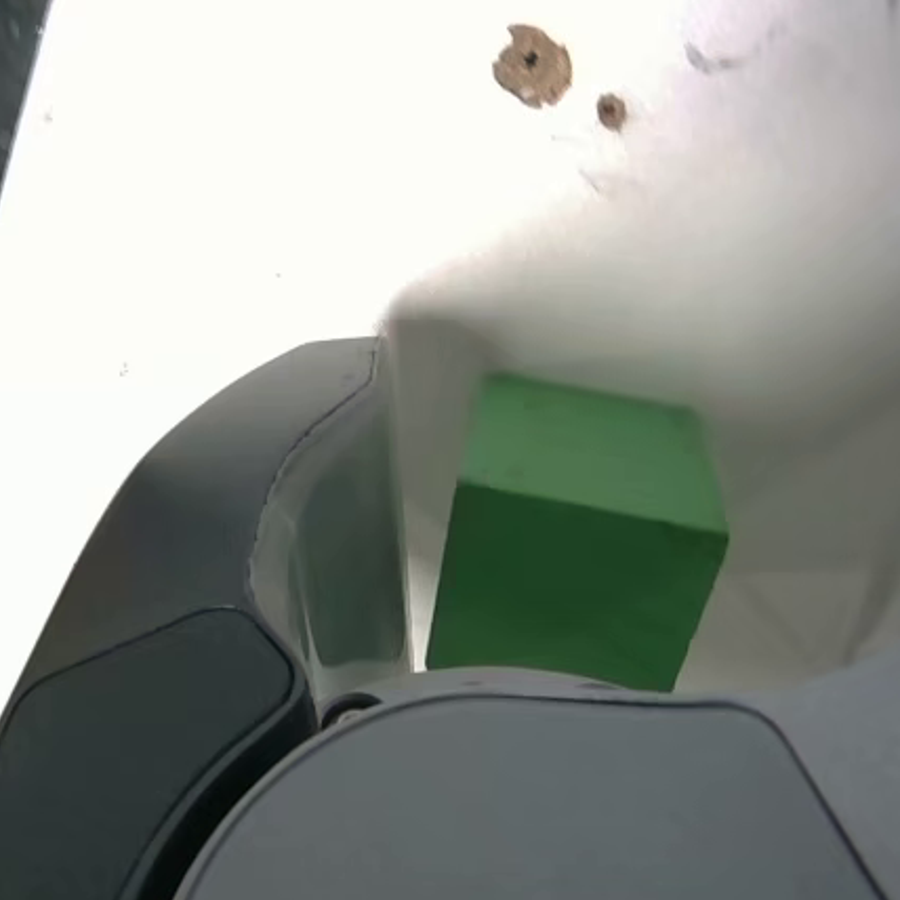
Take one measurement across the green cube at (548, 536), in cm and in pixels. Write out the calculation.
Physical span ≈ 3.9 cm
Edges: (450, 518), (717, 567)
Apparent span = √((717 − 450)² + (567 − 518)²) = 271 px
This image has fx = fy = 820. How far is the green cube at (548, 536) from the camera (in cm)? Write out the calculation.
Distance from the camera = focal length × physical span ÷ apparent span = 820 × 3.9 ÷ 271 = 11.8 cm
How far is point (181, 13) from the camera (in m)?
0.137
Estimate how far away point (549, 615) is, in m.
0.126
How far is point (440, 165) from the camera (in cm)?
13.9
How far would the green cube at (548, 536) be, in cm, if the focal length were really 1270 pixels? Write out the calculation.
Distance from the camera = focal length × physical span ÷ apparent span = 1270 × 3.9 ÷ 271 = 18.3 cm
